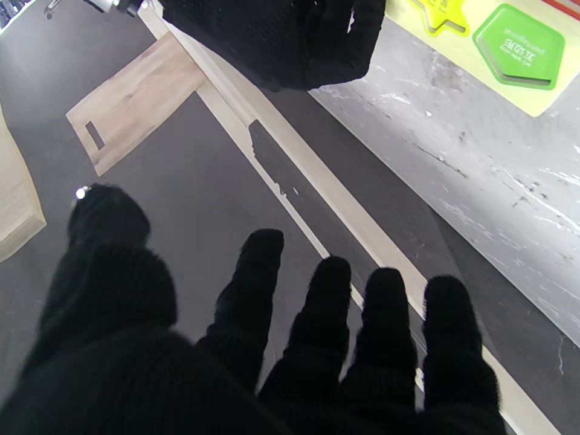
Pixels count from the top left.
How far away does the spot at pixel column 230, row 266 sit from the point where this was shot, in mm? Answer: roughly 557 mm
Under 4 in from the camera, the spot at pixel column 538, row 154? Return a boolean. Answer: false
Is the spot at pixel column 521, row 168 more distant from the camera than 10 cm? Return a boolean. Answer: true
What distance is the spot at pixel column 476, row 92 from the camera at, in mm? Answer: roughly 231 mm
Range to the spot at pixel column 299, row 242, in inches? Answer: roughly 21.4 in
